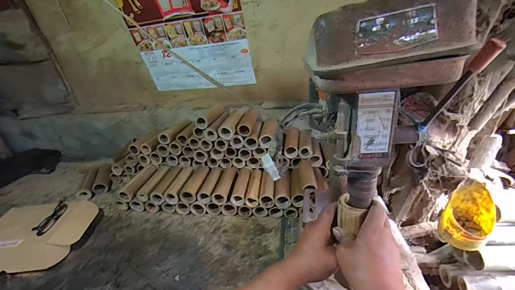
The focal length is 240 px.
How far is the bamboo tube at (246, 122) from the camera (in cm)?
97.8
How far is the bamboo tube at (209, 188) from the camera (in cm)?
93.9
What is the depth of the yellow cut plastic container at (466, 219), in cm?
57.0
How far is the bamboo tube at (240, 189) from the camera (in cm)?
92.2
